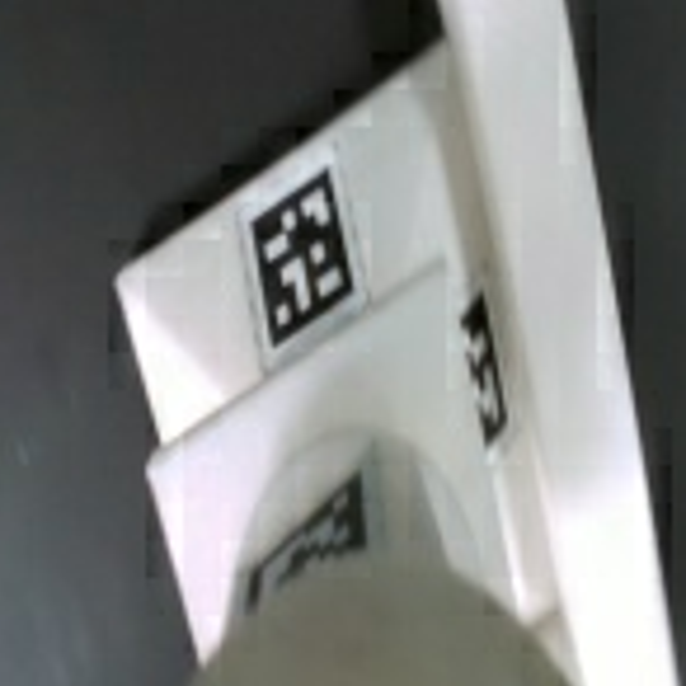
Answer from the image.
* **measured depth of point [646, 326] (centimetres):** 19
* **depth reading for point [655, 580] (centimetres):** 17
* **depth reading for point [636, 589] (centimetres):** 17
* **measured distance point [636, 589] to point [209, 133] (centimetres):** 12
